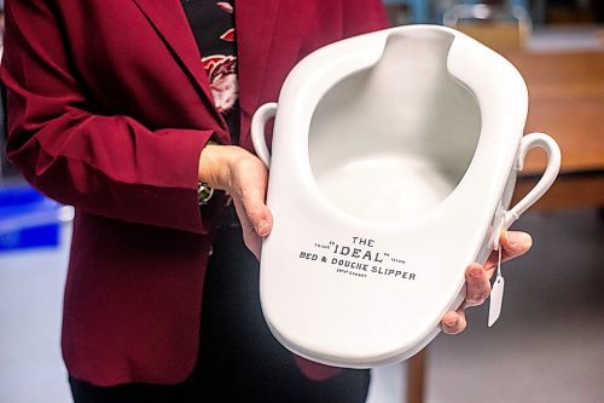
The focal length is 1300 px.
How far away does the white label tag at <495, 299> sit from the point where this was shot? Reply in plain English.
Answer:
Close to 1.24 m.
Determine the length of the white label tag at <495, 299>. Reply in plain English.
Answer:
Around 0.05 m, longest side.
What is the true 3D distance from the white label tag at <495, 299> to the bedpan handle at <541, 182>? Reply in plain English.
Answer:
Around 0.12 m.
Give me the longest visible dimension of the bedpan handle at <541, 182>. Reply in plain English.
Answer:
Roughly 0.10 m at its longest.
